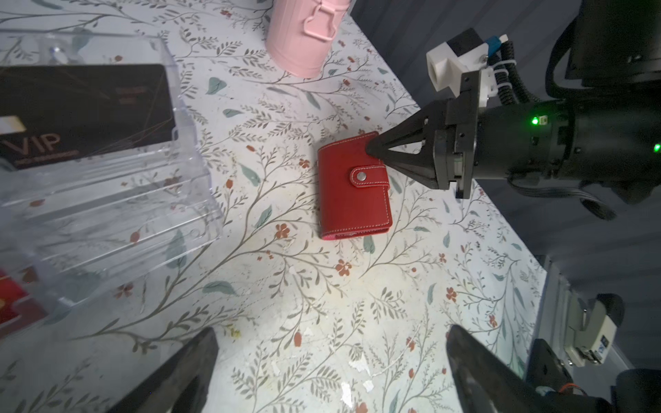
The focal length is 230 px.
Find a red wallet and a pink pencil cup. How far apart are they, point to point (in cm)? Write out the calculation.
Red wallet: at (354, 185), depth: about 24.2 cm
Pink pencil cup: at (304, 20), depth: about 29.0 cm
Difference in the image plane: about 20.6 cm
Depth difference = 29.0 - 24.2 = 4.8 cm
Total distance = sqrt(difference in the image plane^2 + depth difference^2) = sqrt(20.6^2 + 4.8^2) = 21.2 cm
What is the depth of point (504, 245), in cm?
41.7
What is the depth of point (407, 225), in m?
0.33
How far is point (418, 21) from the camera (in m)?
0.50
